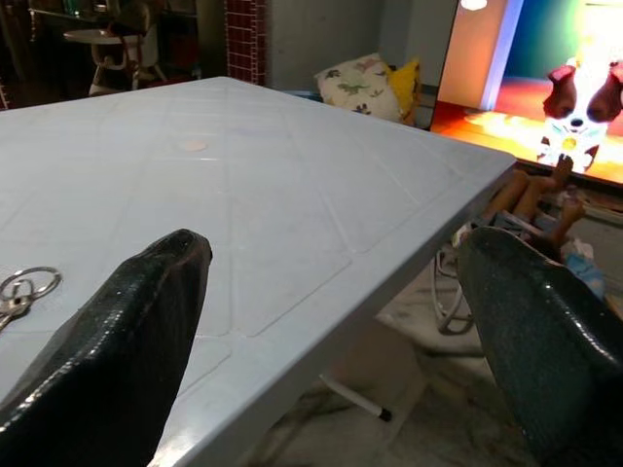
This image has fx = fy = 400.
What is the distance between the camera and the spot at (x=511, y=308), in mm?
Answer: approximately 78 mm
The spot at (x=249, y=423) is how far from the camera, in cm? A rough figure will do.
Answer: approximately 24 cm
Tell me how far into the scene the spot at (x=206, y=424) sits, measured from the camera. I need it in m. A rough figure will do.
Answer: approximately 0.22 m
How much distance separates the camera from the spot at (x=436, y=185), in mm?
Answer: approximately 534 mm
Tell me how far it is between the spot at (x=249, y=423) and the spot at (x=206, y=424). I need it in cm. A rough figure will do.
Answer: approximately 3 cm
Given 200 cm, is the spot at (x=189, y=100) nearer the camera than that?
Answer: yes
